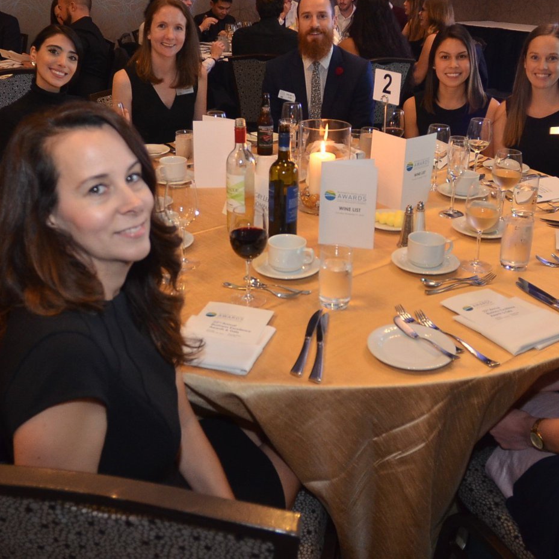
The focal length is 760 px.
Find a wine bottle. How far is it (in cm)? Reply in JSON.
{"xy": [240, 180], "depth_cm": 149.0}
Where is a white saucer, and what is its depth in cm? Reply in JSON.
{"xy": [410, 348], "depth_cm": 115.8}
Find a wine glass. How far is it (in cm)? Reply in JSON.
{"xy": [248, 251], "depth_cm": 130.0}
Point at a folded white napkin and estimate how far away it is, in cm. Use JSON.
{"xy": [509, 320], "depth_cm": 122.7}
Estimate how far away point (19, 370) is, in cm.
90.4
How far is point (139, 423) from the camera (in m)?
0.997
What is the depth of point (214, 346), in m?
1.157
